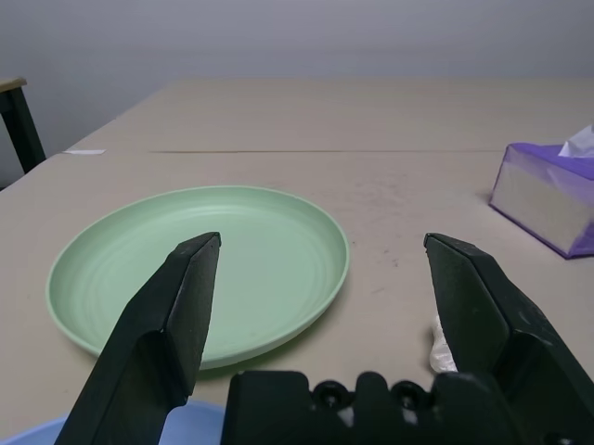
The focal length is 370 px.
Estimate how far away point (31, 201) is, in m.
0.374
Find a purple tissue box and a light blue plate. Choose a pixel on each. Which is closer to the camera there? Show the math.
Purple tissue box: at (543, 190), depth ≈ 29.6 cm
Light blue plate: at (192, 424), depth ≈ 14.8 cm
Compare the depths: 14.8 < 29.6
Answer: light blue plate
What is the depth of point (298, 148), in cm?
51.3
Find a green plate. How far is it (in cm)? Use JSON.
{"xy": [283, 260], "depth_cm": 27.0}
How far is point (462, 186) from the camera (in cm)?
39.8
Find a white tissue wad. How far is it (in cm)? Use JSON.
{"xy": [578, 146], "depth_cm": 29.2}
